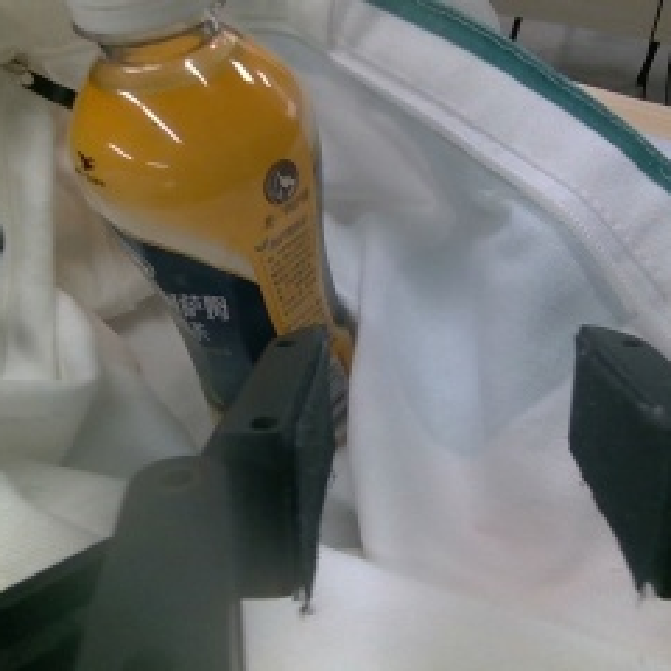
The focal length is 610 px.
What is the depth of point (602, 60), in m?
1.744
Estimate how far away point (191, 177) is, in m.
0.132
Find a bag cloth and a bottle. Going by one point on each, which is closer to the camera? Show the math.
Bag cloth: at (521, 230), depth ≈ 16.8 cm
Bottle: at (191, 118), depth ≈ 13.0 cm
Compare the depths: 13.0 < 16.8
Closer to the camera: bottle
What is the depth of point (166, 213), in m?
0.135
